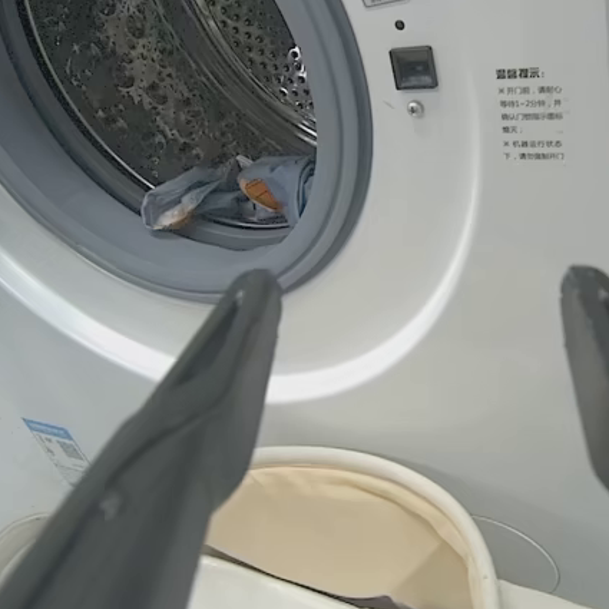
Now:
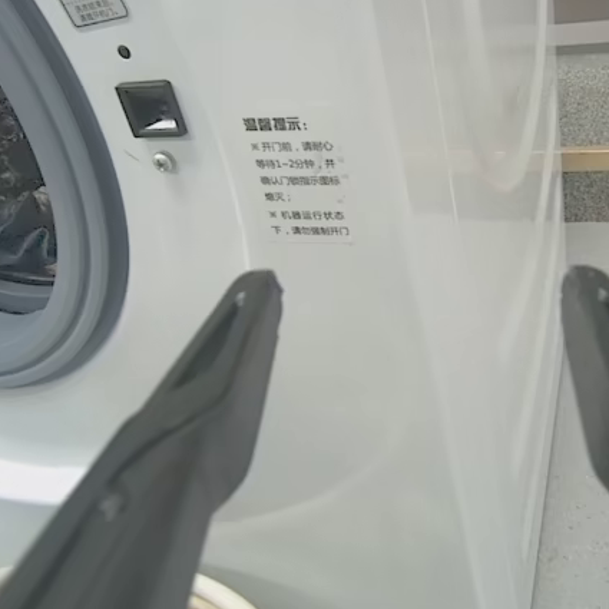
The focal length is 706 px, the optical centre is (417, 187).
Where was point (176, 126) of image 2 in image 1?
[431, 81]
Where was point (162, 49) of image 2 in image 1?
[431, 22]
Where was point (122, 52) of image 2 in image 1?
[398, 25]
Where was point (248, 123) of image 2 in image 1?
[499, 73]
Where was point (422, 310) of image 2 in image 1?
out of view
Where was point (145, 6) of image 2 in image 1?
out of view
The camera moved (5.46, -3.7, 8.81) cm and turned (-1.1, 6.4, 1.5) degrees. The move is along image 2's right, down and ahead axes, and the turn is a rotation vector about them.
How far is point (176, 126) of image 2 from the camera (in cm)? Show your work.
In image 1: (431, 81)
Lens distortion: small
With the camera's turn undone = (431, 81) rotated by (1.1, -6.4, -1.5) degrees = (349, 67)
Parallax in x = 349 − 176 = 173 px
Pixels from centre = 349 − 417 = -68 px
Depth = (focal length × move right − pixels from centre × move ahead) / parallax = (706 × 5.46 − (-68) × 8.81) / 173 = (3854.76 − (-599.08)) / 173 = 4453.84 / 173 = 25.7 cm
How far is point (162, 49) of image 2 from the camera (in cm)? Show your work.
In image 1: (431, 22)
Lens distortion: small
With the camera's turn undone = (431, 22) rotated by (1.1, -6.4, -1.5) degrees = (347, 8)
Parallax in x = 347 − 162 = 185 px
Pixels from centre = 347 − 417 = -70 px
Depth = (focal length × move right − pixels from centre × move ahead) / parallax = (706 × 5.46 − (-70) × 8.81) / 185 = (3854.76 − (-616.7)) / 185 = 4471.46 / 185 = 24.2 cm
